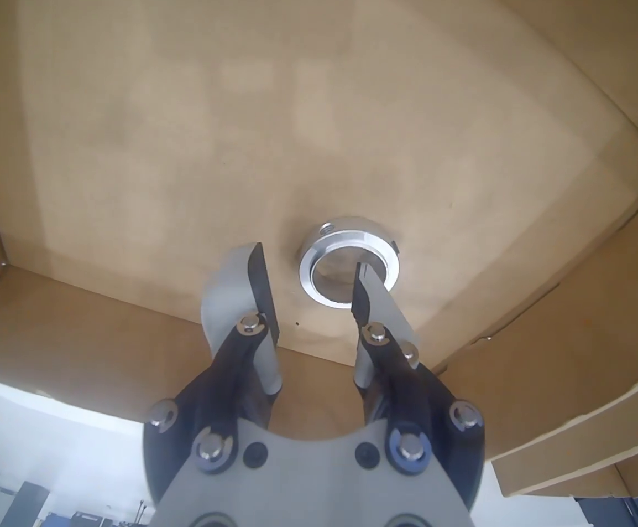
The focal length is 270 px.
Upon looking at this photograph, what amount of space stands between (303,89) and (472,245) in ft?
0.354

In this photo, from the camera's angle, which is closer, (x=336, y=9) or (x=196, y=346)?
(x=336, y=9)

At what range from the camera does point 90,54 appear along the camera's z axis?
88 millimetres

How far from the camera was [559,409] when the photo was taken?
12.3cm

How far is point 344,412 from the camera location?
17.3 centimetres

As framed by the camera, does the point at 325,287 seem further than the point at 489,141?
Yes

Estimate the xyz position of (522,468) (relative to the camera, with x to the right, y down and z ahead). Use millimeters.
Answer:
(176, 177, 210)

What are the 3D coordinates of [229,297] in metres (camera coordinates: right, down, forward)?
(-0.037, 0.014, 0.108)

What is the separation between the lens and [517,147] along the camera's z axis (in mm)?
108

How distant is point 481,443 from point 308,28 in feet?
0.437

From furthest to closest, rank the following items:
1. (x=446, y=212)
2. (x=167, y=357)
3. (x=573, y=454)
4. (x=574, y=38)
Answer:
(x=573, y=454) → (x=167, y=357) → (x=446, y=212) → (x=574, y=38)

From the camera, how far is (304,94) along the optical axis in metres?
0.098

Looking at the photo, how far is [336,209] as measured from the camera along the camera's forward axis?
4.90 inches

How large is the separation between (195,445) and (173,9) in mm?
129

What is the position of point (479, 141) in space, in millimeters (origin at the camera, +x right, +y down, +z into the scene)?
(65, -50, 107)

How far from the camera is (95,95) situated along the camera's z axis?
0.096m

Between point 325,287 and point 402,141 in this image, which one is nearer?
point 402,141

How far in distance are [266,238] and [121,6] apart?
9.9cm

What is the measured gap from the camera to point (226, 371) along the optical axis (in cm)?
7.8

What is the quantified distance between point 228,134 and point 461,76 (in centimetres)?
9.0

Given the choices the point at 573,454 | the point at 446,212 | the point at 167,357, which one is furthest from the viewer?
the point at 573,454

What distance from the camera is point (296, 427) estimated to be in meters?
0.155

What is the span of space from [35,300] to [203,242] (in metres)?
0.110
